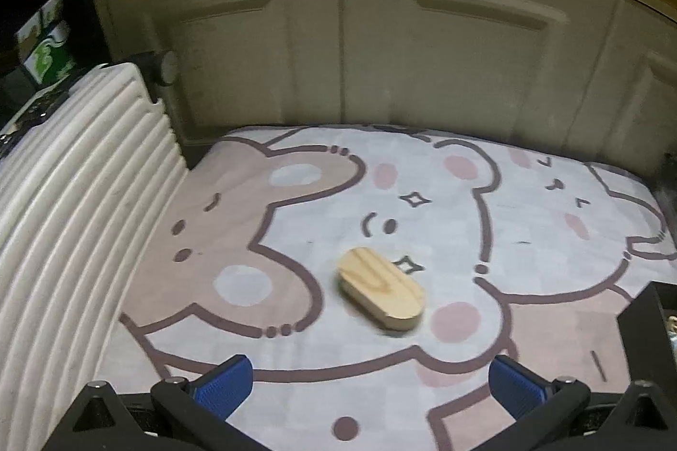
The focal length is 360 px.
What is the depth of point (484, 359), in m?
0.30
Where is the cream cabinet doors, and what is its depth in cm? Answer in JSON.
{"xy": [419, 59], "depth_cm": 40.6}
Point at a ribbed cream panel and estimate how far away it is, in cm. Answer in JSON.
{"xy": [68, 231], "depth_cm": 24.9}
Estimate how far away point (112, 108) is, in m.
0.28
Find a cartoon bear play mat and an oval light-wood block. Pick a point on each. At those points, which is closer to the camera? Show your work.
Cartoon bear play mat: pixel (539, 212), depth ≈ 41.6 cm
Oval light-wood block: pixel (381, 291), depth ≈ 31.7 cm
Compare the depths: 31.7 < 41.6
Closer: oval light-wood block
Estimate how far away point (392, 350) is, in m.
0.31
